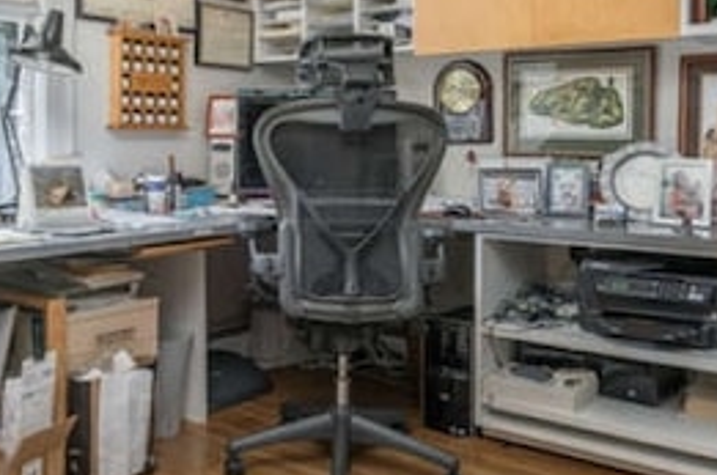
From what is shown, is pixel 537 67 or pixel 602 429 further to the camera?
pixel 537 67

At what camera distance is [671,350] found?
9.30 ft

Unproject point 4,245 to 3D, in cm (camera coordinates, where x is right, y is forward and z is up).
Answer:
(-96, 220, -2)

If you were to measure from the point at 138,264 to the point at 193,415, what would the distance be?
0.63m

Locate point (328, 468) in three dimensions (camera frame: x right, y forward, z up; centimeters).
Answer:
(-11, 283, -74)

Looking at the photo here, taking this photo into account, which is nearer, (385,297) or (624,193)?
(385,297)

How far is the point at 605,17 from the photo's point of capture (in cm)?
308

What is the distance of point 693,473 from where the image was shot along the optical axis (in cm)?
282

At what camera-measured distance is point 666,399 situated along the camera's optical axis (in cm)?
317

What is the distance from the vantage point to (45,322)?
242cm

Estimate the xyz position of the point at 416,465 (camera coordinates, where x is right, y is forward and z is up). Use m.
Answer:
(0.17, 2.90, -0.73)

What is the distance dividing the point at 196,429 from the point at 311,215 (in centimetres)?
107

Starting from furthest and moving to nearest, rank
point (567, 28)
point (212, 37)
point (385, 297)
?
point (212, 37) > point (567, 28) > point (385, 297)

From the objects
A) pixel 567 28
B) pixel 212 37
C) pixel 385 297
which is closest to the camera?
pixel 385 297

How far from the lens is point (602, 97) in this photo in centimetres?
348

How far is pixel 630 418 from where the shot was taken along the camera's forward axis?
2983 mm

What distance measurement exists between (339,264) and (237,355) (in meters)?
1.42

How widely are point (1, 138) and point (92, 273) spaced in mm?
717

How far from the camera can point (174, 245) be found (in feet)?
9.10

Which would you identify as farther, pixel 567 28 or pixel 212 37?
pixel 212 37

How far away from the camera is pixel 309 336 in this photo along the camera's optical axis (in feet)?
8.90

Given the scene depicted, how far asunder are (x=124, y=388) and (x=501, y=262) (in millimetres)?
1430

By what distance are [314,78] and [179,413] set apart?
1.32m
